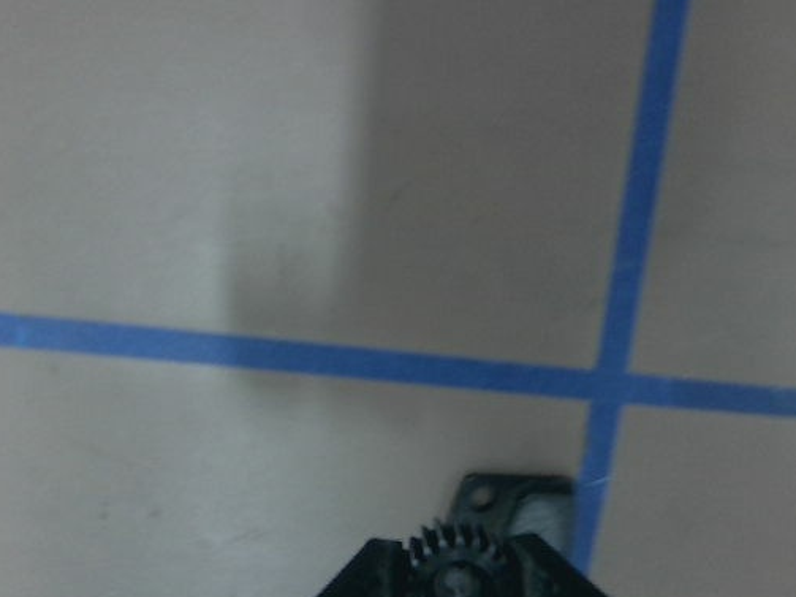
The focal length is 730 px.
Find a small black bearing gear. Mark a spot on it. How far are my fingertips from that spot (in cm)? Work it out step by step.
Where the fingertips would meet: pixel (450, 570), depth: about 16.0 cm
Small black bearing gear: pixel (461, 574), depth: about 13.9 cm
Forward = object depth - fingertip depth = 13.9 - 16.0 = -2.1 cm
Right of the fingertips: about 0.0 cm
Down from the fingertips: about -0.7 cm
Total distance = sqrt(forward^2 + right^2 + down^2) = sqrt((-2.1)^2 + 0.0^2 + (-0.7)^2) = 2.2 cm
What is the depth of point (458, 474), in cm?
22.7
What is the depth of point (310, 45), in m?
0.194
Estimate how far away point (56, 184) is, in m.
0.197
